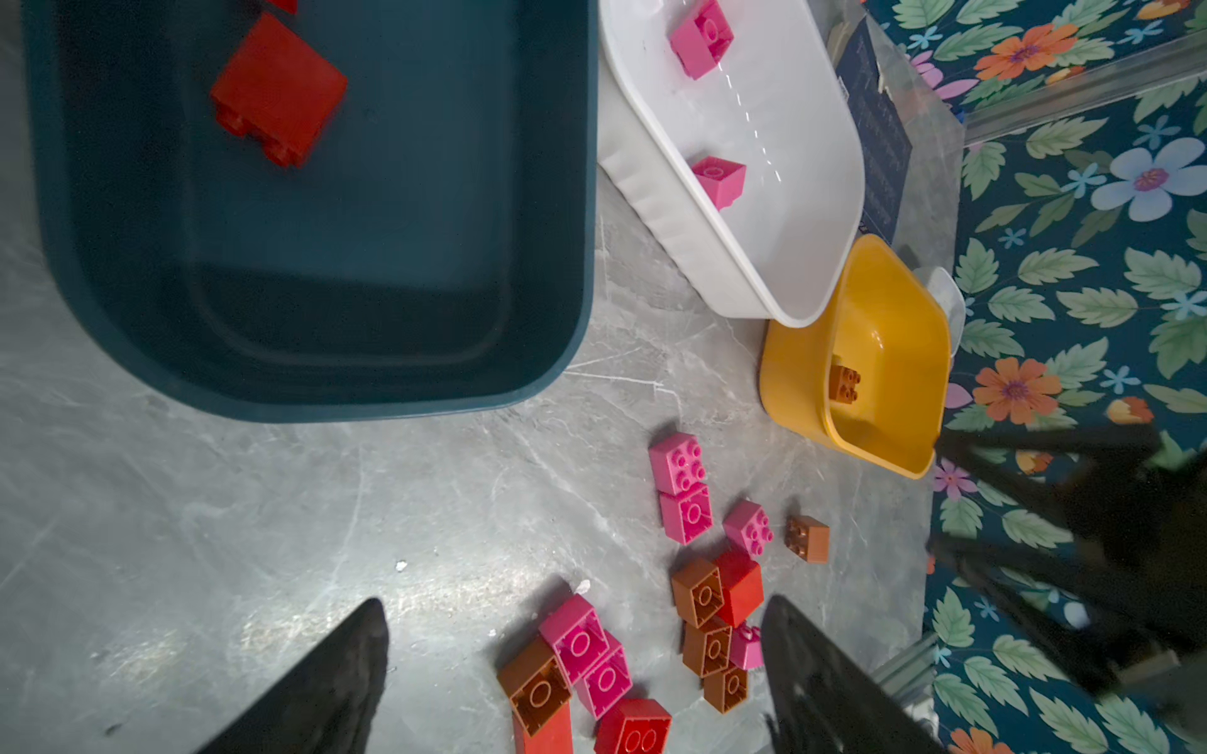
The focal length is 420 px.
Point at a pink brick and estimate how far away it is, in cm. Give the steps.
Location: (676, 453)
Endpoints: (652, 469), (701, 459)
Size in the image = √((701 − 652)² + (469 − 459)²) = 50 px
Physical size ≈ 3.6 cm
Distance from the camera = focal length × physical size ÷ size in the image = 420 × 3.6 ÷ 50 = 30.2 cm
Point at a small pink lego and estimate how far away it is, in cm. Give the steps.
Location: (748, 527)
Endpoints: (731, 512), (769, 541)
Size in the image = √((769 − 731)² + (541 − 512)²) = 48 px
Physical size ≈ 3.9 cm
Distance from the camera = focal length × physical size ÷ size in the image = 420 × 3.9 ÷ 48 = 34.1 cm
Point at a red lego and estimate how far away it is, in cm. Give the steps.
Location: (278, 90)
Endpoints: (250, 134), (310, 47)
Size in the image = √((310 − 250)² + (134 − 47)²) = 106 px
Physical size ≈ 4.1 cm
Distance from the camera = focal length × physical size ÷ size in the image = 420 × 4.1 ÷ 106 = 16.2 cm
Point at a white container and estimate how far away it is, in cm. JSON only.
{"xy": [798, 244], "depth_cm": 33.8}
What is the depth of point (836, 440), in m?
0.322
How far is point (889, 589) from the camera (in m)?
0.548
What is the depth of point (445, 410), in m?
0.155
